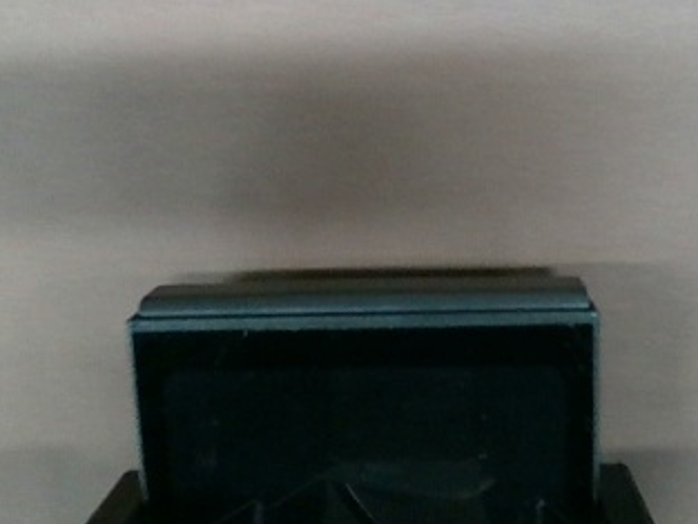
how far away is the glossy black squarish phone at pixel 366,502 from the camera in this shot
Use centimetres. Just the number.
13.3

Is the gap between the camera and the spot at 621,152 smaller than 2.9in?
No.

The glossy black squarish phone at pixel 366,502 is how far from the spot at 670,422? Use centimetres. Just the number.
5.6

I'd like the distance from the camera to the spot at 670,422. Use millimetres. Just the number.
149

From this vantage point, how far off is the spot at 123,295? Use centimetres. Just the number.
15.5

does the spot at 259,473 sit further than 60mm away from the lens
Yes.

